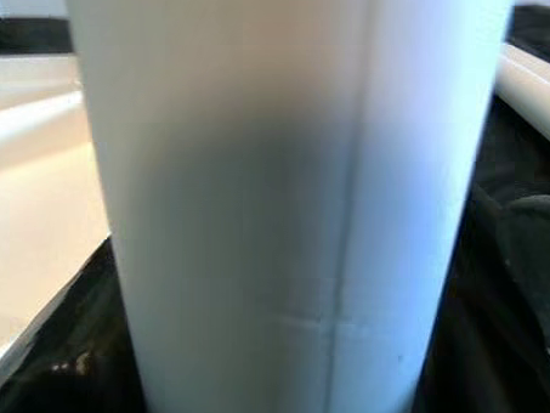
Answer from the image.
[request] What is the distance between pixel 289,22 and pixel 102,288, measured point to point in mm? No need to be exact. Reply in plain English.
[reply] Taking depth into account, pixel 289,22 and pixel 102,288 are 41 mm apart.
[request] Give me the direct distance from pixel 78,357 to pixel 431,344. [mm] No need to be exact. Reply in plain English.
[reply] The distance separating pixel 78,357 and pixel 431,344 is roughly 41 mm.
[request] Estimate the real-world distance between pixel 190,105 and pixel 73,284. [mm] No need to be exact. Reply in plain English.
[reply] The real-world distance between pixel 190,105 and pixel 73,284 is approximately 33 mm.
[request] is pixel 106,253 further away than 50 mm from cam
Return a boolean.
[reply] true
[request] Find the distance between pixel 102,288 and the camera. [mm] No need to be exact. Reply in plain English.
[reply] Looking through the camera, pixel 102,288 is about 64 mm away.
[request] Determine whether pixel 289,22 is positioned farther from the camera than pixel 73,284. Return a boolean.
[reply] false
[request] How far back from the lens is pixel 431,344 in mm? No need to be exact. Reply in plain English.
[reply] Measured from the camera, pixel 431,344 is 60 mm away.
